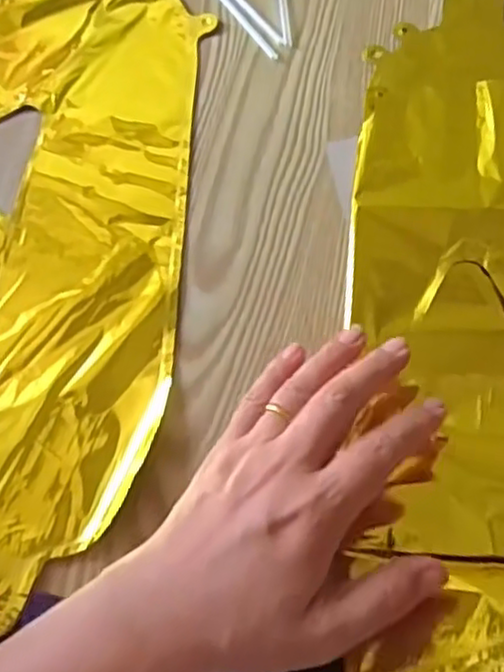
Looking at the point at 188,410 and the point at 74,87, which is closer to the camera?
the point at 188,410

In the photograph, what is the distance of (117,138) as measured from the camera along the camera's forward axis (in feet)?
1.444

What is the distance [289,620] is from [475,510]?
0.105 meters

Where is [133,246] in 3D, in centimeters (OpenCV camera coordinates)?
(-6.8, -5.3, 40.9)

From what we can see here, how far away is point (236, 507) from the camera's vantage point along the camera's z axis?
0.294m

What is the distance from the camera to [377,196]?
1.319 ft

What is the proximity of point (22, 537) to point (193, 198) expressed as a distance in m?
0.201

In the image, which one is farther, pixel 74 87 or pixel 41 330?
pixel 74 87

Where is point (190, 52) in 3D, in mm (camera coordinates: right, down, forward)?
(-42, -191, 459)

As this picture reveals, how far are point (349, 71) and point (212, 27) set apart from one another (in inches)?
3.98

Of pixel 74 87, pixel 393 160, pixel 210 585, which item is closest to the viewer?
pixel 210 585

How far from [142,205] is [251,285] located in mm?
86

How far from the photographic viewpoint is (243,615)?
0.278m

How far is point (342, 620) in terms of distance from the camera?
0.280 metres

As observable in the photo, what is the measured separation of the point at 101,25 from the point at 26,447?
286 millimetres

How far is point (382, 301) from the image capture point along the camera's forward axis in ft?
1.240

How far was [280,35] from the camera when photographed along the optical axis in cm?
45.3

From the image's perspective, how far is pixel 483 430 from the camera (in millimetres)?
342

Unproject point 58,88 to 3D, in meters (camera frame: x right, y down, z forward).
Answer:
(-0.127, -0.163, 0.457)

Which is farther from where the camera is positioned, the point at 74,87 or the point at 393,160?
the point at 74,87

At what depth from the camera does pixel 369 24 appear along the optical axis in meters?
0.452

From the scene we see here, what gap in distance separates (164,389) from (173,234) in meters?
0.094

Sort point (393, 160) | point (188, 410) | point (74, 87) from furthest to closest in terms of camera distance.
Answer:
point (74, 87), point (393, 160), point (188, 410)
